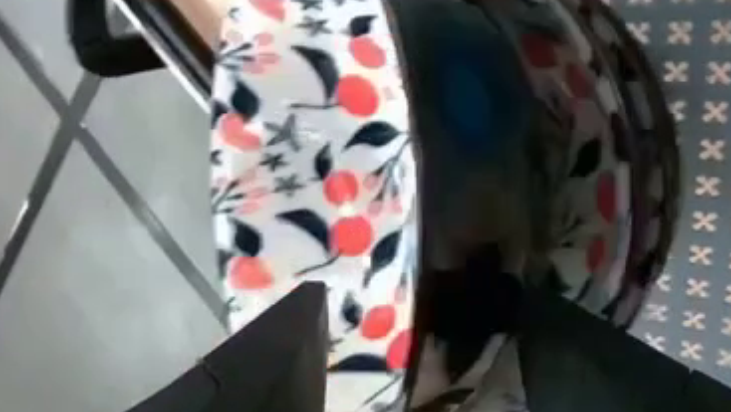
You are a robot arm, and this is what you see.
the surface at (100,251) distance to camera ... 2.026 meters
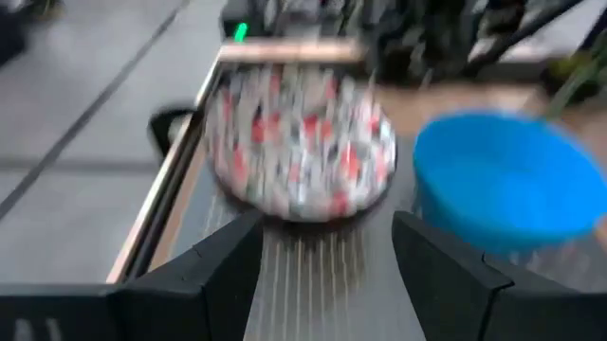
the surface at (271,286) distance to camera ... 0.223 meters
